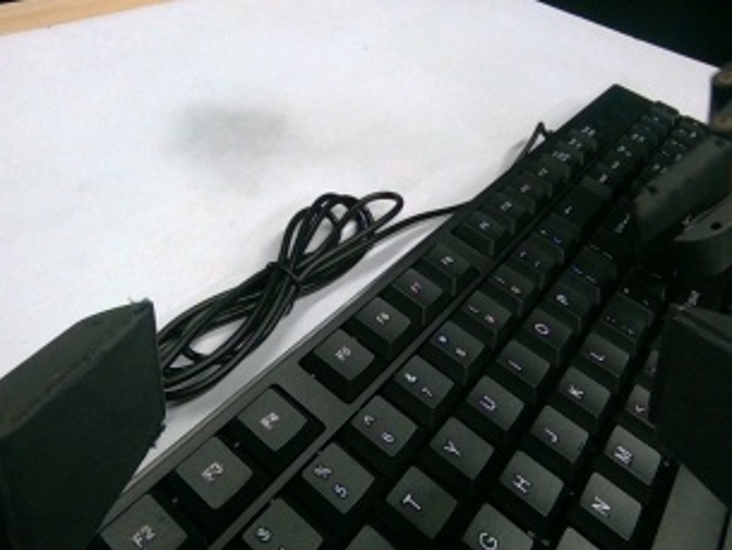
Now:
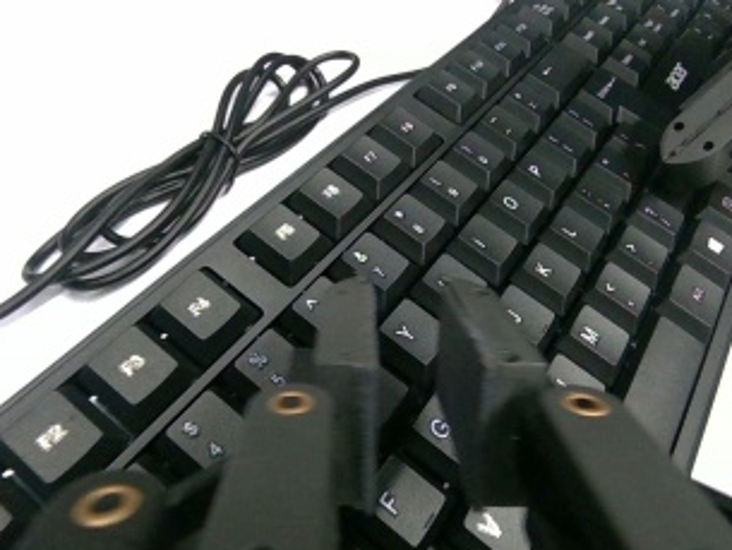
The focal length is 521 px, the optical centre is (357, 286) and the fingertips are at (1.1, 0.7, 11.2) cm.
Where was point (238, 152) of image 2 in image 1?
[300, 280]
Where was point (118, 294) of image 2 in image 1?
[194, 405]
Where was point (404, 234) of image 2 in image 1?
[447, 357]
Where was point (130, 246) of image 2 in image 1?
[208, 362]
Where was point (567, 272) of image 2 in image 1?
[598, 394]
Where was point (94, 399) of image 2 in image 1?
[178, 503]
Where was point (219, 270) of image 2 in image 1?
[287, 387]
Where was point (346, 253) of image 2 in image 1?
[397, 374]
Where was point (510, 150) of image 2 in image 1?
[539, 280]
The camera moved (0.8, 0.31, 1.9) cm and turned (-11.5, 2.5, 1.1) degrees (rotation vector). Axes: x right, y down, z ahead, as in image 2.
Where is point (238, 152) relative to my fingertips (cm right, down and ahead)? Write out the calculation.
In image 1: (300, 280)
Lens distortion: small
Without the rotation = (300, 280) rotated by (11.5, -2.5, -1.1) degrees = (274, 175)
Shift in x = 274 - 238 = 36 px
Pixels from centre = 274 - 357 = -83 px
Depth = (focal length · move right - pixels from centre · move ahead) / shift = (521 · 0.8 - (-83) · 1.9) / 36 = (416.8 - (-157.7)) / 36 = 574.5 / 36 = 16.0 cm
Right of the camera = (x - centre x) · depth / focal length = (238 - 357) · 16.0 / 521 = -3.7 cm
Down from the camera = (y - centre y) · depth / focal length = (152 - 286) · 16.0 / 521 = -4.1 cm
From the fingertips = (right, down, depth) - fingertips = (-3.7, -4.1, 16.0) - (1.1, 0.7, 11.2) = (-4.8, -4.8, 4.8) cm
Between the fingers? no
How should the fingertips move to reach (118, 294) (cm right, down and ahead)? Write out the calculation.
In image 1: (194, 405)
Lens distortion: small
Without the rotation = (194, 405) rotated by (11.5, -2.5, -1.1) degrees = (174, 303)
Shift in x = 174 - 118 = 56 px
Pixels from centre = 174 - 357 = -183 px
Depth = (focal length · move right - pixels from centre · move ahead) / shift = (521 · 0.8 - (-183) · 1.9) / 56 = (416.8 - (-347.7)) / 56 = 764.5 / 56 = 13.7 cm
Right of the camera = (x - centre x) · depth / focal length = (118 - 357) · 13.7 / 521 = -6.3 cm
Down from the camera = (y - centre y) · depth / focal length = (294 - 286) · 13.7 / 521 = 0.2 cm
From the fingertips = (right, down, depth) - fingertips = (-6.3, 0.2, 13.7) - (1.1, 0.7, 11.2) = (-7.4, -0.5, 2.5) cm
Between the fingers? no
